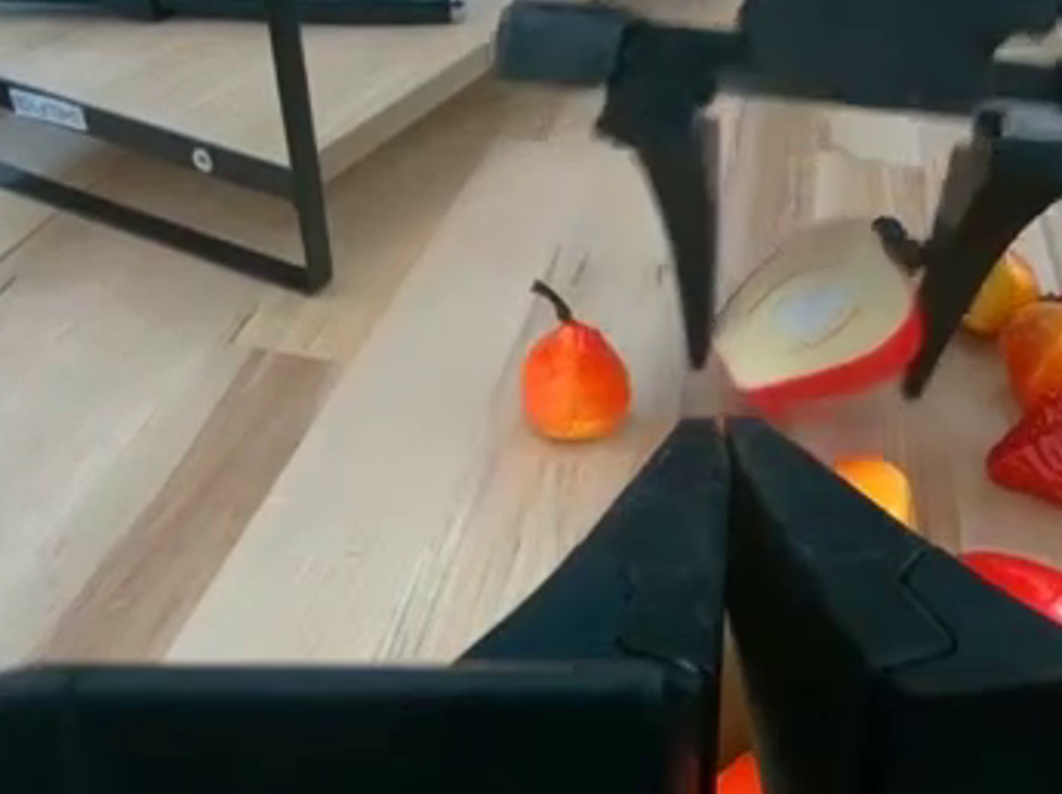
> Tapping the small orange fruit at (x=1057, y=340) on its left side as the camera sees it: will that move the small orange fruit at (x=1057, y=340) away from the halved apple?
yes
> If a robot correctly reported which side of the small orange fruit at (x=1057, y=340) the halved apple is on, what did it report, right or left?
left
